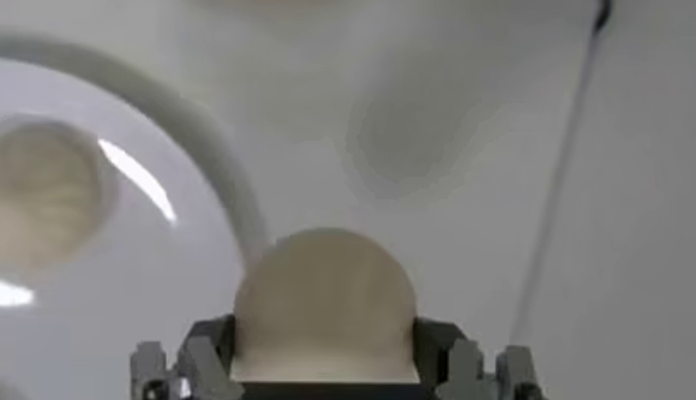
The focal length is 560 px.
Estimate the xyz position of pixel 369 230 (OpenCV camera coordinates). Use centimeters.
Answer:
(1.6, 2.4, 45.1)

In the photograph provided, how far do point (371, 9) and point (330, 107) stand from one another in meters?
0.086

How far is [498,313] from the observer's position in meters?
0.493

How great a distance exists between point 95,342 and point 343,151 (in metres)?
0.229

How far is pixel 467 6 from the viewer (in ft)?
1.568

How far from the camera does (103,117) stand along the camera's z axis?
0.356 meters

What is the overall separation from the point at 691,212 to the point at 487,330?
0.822ft

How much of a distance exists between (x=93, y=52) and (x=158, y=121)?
0.064 meters

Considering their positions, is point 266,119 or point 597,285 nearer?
point 266,119

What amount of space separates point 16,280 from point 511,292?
389 mm

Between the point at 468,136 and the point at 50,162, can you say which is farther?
the point at 468,136

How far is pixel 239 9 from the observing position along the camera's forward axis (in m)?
0.407

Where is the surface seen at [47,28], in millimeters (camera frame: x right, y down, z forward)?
(-204, -116, 361)

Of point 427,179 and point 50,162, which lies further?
point 427,179

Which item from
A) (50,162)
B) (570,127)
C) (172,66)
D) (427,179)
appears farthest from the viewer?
(570,127)

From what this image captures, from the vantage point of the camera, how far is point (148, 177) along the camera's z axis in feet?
1.215

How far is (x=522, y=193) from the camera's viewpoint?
0.500 m

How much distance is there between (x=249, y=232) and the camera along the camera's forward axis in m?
0.416

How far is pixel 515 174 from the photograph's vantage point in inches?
19.62

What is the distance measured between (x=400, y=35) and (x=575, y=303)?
286 millimetres

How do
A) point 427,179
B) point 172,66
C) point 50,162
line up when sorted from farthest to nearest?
1. point 427,179
2. point 172,66
3. point 50,162

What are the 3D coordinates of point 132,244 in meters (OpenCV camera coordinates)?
(-0.149, 0.031, 0.376)

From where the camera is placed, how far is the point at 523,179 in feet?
1.642
